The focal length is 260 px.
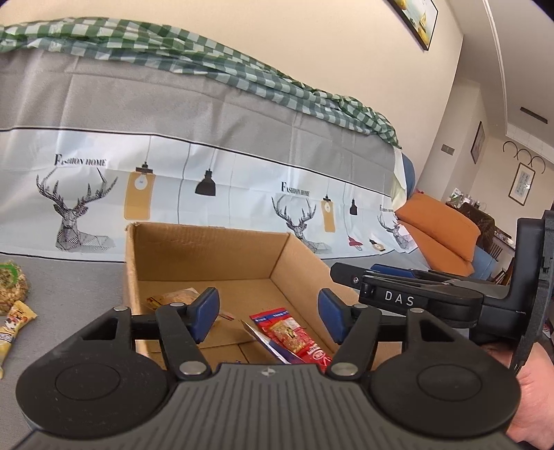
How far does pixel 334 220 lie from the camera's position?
90.4 cm

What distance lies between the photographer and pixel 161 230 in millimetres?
337

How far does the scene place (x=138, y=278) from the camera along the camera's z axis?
35.6 cm

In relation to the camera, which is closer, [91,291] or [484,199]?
[91,291]

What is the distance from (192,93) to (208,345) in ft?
1.75

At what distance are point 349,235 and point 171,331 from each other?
3.021 feet

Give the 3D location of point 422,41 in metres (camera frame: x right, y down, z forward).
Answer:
(0.947, -1.177, 1.051)

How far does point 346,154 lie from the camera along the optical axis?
36.45 inches

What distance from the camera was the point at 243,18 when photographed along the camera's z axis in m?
0.62

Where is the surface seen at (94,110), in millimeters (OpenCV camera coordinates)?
(-374, -257, 411)

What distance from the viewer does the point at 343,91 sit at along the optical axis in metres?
0.98

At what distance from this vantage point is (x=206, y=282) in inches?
16.60

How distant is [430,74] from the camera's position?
1.29 metres

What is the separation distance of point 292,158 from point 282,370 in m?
0.76

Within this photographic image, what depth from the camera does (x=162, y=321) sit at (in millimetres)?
82

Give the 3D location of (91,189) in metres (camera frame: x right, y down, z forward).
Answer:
(-0.365, -0.086, 0.433)

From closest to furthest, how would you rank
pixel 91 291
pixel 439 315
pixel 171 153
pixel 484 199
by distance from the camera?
pixel 439 315 → pixel 91 291 → pixel 171 153 → pixel 484 199

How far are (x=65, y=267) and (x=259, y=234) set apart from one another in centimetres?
34.6

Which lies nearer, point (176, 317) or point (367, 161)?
point (176, 317)

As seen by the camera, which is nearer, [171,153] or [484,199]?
[171,153]

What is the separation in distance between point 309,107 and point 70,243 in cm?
75.6

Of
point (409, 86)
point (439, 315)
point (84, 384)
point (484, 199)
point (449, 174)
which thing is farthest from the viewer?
point (484, 199)

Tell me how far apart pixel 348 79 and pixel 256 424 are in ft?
3.99
